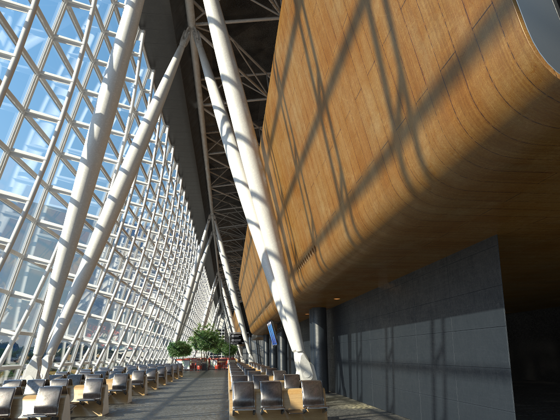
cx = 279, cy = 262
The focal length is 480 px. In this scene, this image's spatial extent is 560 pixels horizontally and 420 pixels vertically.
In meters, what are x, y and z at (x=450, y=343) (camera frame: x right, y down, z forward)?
(2.93, 1.39, 8.30)

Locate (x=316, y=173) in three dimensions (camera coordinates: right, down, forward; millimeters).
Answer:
(694, -1668, 9064)

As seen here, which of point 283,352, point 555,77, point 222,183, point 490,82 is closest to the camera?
point 555,77

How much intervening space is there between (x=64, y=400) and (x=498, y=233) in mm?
7892

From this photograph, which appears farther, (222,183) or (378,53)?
(222,183)

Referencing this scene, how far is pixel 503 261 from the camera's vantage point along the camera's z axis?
892 centimetres

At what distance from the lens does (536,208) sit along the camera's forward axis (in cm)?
567

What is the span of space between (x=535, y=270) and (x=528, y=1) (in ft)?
25.9

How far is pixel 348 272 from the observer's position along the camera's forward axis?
10006mm

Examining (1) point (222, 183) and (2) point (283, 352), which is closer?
(2) point (283, 352)

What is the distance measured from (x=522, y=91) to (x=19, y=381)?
12.1m

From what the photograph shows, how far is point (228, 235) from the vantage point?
64166 millimetres

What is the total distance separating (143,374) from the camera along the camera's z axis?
17.6m

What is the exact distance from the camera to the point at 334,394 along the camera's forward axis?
54.2 feet

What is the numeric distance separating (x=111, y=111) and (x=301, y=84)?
22.5 ft

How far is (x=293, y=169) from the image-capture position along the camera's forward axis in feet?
35.8

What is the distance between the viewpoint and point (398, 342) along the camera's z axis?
10.8 meters

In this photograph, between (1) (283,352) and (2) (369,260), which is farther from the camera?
(1) (283,352)

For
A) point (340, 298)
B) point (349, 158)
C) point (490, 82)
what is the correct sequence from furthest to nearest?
point (340, 298) > point (349, 158) > point (490, 82)

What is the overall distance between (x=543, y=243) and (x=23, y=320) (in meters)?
13.3

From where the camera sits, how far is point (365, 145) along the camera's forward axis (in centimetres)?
643

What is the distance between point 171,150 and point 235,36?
8.25 meters

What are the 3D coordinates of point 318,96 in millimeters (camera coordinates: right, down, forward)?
(629, -2703, 7860)
